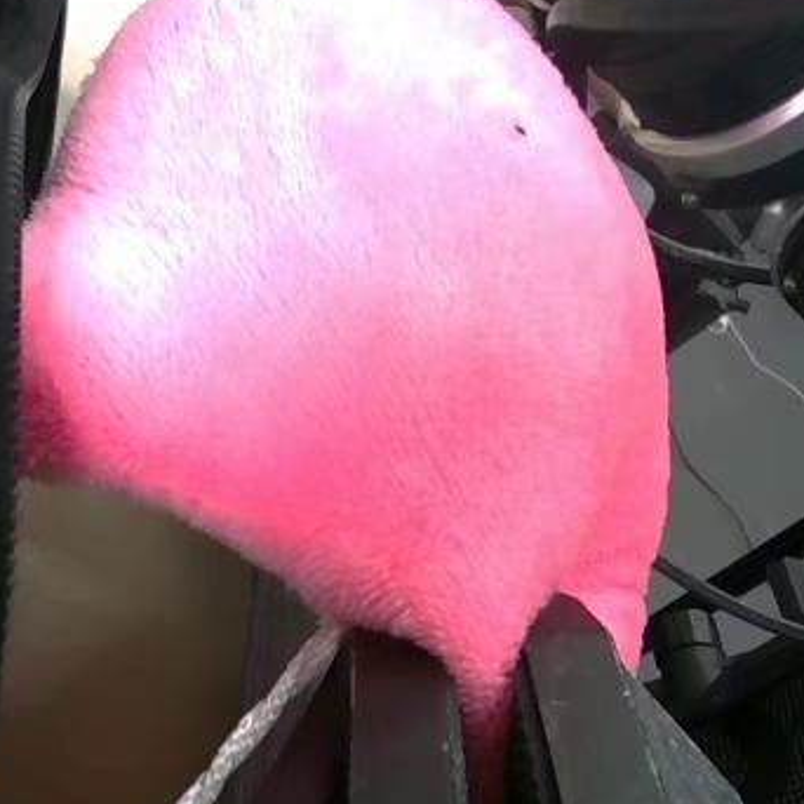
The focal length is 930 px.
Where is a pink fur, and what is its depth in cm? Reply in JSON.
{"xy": [346, 304], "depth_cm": 7.6}
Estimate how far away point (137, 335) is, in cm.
7.0
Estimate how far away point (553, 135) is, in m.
0.09
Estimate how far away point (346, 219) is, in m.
0.08
